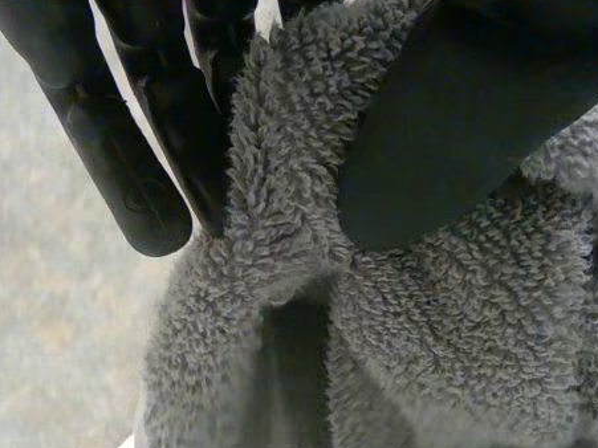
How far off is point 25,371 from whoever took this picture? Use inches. About 21.7 inches.
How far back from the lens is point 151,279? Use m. 0.601 meters.
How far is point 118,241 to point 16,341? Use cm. Roughly 14.9 centimeters in a straight line.
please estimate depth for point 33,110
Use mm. 555 millimeters from the camera.
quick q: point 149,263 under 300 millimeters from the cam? No
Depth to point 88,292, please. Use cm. It's 57.5 centimeters away.
